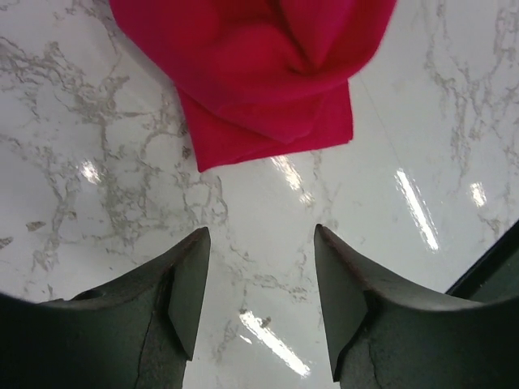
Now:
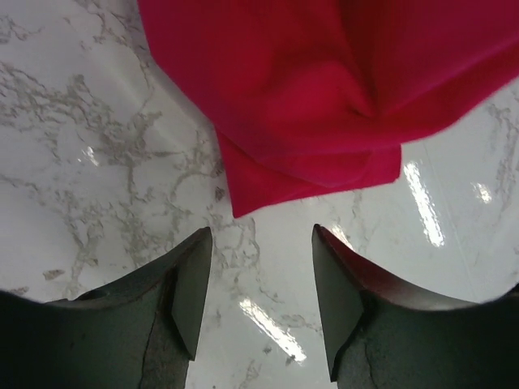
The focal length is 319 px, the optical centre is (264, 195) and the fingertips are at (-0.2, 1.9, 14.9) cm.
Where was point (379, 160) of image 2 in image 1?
[328, 113]
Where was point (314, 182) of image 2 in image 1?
[271, 137]
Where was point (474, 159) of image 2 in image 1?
[427, 126]
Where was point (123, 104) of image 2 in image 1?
[94, 69]
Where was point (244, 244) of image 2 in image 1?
[212, 202]
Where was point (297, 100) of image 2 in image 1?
[241, 54]
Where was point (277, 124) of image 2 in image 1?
[226, 75]
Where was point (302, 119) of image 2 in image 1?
[249, 72]
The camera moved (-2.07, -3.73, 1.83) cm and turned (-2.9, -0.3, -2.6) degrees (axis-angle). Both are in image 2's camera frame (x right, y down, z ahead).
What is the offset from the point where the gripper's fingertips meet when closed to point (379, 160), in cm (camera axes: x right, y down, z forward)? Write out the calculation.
In image 1: (328, 113)
Lens distortion: small
Corrected for the turn = (328, 113) rotated by (2.9, 0.3, 2.6) degrees = (335, 99)
Shift in y = 99 − 160 = -61 px
Pixels from centre = 99 − 195 = -96 px
Depth = (focal length × move down − pixels from centre × move ahead) ÷ shift = (319 × (-3.73) − (-96) × 1.83) ÷ (-61) = (-1189.87 − (-175.68)) ÷ (-61) = -1014.19 ÷ (-61) = 16.6 cm
Right of the camera = (x − centre x) × depth ÷ focal length = (379 − 264) × 16.6 ÷ 319 = 6.0 cm
Down from the camera = (y − centre y) × depth ÷ focal length = (160 − 195) × 16.6 ÷ 319 = -1.8 cm
From the fingertips = (right, down, depth) − fingertips = (6.0, -1.8, 16.6) − (-0.2, 1.9, 14.9) = (6.2, -3.7, 1.7) cm
Between the fingers? no
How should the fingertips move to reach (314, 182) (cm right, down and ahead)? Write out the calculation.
In image 1: (271, 137)
Lens distortion: small
Corrected for the turn = (271, 137) rotated by (2.9, 0.3, 2.6) degrees = (276, 121)
Shift in y = 121 − 182 = -61 px
Pixels from centre = 121 − 195 = -74 px
Depth = (focal length × move down − pixels from centre × move ahead) ÷ shift = (319 × (-3.73) − (-74) × 1.83) ÷ (-61) = (-1189.87 − (-135.42)) ÷ (-61) = -1054.45 ÷ (-61) = 17.3 cm
Right of the camera = (x − centre x) × depth ÷ focal length = (314 − 264) × 17.3 ÷ 319 = 2.7 cm
Down from the camera = (y − centre y) × depth ÷ focal length = (182 − 195) × 17.3 ÷ 319 = -0.7 cm
From the fingertips = (right, down, depth) − fingertips = (2.7, -0.7, 17.3) − (-0.2, 1.9, 14.9) = (2.9, -2.6, 2.4) cm
Between the fingers? no
